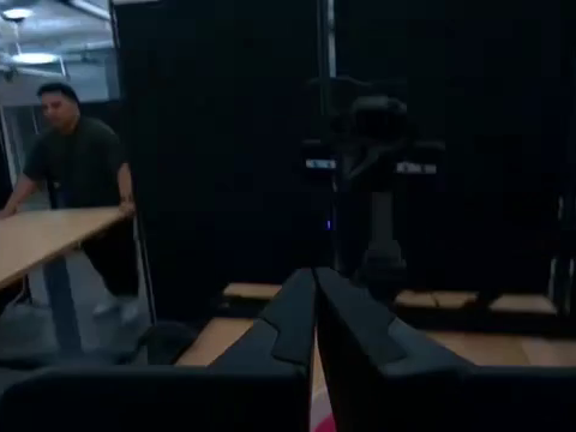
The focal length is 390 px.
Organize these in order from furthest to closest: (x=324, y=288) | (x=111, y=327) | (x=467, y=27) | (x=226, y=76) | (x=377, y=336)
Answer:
(x=111, y=327), (x=226, y=76), (x=467, y=27), (x=324, y=288), (x=377, y=336)

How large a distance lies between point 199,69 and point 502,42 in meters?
0.996

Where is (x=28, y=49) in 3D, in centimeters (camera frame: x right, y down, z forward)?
(-252.8, -161.6, 367.2)

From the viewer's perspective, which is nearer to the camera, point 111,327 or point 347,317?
point 347,317

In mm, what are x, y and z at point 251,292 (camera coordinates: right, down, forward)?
(-94, 193, 978)

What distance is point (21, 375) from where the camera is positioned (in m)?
2.070

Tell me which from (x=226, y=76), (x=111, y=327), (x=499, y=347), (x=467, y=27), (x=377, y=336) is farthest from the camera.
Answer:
(x=111, y=327)

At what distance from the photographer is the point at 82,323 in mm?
2641

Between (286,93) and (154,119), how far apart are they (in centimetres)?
53.3

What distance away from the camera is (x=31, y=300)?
9.944 feet

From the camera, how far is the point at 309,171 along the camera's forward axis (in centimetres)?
55.3

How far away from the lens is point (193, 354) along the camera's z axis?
722 millimetres

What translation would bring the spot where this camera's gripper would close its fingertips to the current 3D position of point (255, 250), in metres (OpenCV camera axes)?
(-0.135, 0.111, 1.379)

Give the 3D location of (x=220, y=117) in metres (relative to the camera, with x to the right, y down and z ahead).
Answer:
(-0.252, -0.365, 1.431)

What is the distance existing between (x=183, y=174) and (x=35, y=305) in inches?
89.78

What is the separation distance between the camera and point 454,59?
3.976 ft

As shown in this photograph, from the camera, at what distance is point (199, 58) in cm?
141.4

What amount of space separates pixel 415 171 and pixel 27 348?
8.894 feet

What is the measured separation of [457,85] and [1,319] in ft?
10.590

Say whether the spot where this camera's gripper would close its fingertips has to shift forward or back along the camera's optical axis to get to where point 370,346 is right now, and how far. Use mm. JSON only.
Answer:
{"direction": "back", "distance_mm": 46}

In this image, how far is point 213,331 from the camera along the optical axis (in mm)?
800

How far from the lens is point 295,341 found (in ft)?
0.212

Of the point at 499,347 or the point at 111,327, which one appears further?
the point at 111,327

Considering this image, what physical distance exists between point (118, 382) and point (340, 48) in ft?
4.542

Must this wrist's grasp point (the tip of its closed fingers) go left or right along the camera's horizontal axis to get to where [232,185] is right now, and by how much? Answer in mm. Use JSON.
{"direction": "left", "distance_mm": 219}

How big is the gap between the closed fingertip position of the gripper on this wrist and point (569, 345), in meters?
0.809

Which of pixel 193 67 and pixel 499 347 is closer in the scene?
pixel 499 347
